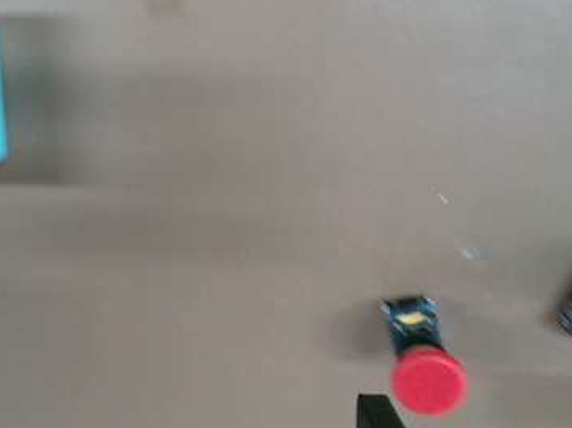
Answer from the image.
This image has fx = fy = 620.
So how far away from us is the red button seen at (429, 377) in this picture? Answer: about 32.5 centimeters
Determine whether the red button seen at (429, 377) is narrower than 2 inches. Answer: yep
